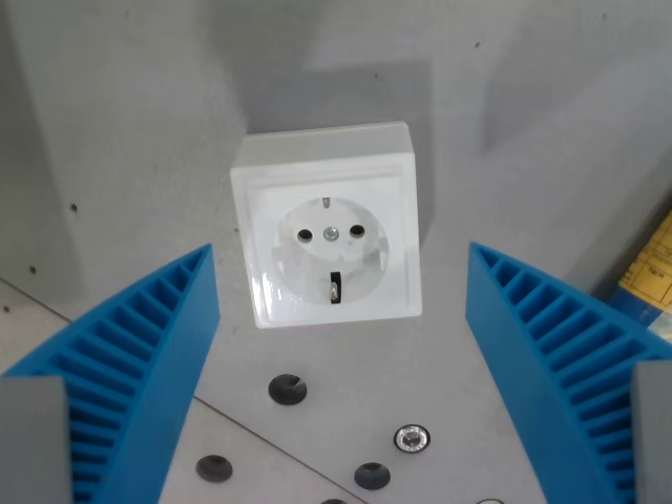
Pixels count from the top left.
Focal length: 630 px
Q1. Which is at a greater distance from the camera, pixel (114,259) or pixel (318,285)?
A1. pixel (114,259)

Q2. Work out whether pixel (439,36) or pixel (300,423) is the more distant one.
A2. pixel (300,423)

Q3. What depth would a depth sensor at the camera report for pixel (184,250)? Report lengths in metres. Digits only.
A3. 0.271

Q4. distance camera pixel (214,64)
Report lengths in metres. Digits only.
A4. 0.239

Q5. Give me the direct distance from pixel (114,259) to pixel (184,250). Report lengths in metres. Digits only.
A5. 0.030

